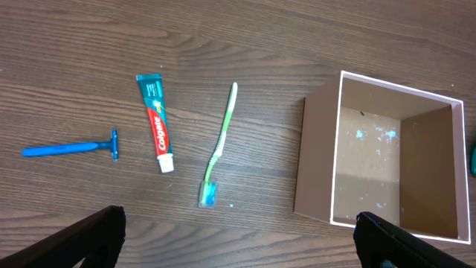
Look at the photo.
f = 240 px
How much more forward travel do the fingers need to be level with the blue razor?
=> Approximately 196 mm
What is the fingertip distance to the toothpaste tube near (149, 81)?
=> Approximately 303 mm
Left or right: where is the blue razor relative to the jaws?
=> Left
